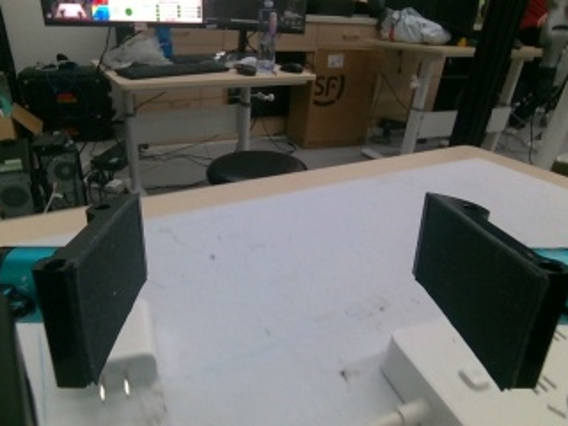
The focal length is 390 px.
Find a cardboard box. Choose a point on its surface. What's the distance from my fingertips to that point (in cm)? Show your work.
Where the fingertips would meet: at (279, 238), depth ≈ 11.4 cm
Cardboard box: at (331, 102), depth ≈ 264.5 cm
Forward = object depth - fingertip depth = 264.5 - 11.4 = 253.1 cm
Right of the fingertips ≈ 56.6 cm
Down from the fingertips ≈ -77.0 cm
Straight-line distance = sqrt(forward^2 + right^2 + down^2) = sqrt(253.1^2 + 56.6^2 + (-77.0)^2) = 270.5 cm
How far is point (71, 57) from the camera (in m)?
2.62
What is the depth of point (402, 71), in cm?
278.3
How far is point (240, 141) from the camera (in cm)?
200.7
